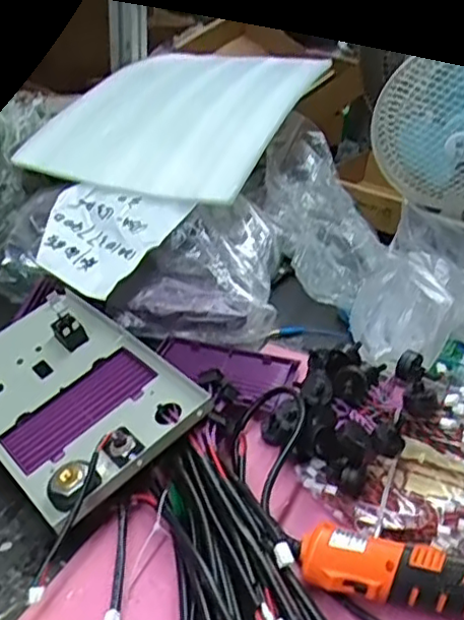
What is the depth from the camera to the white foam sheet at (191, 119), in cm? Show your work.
Edge pixels: (12, 161), (331, 61)
Physical span across the view ≈ 44.2 cm
Span in the image = sqrt((331 - 12)^2 + (161 - 61)^2) = 334 px
Focal length ≈ 660 px
Distance = focal length * physical span / span in the image = 660 * 44.2 / 334 = 87.3 cm
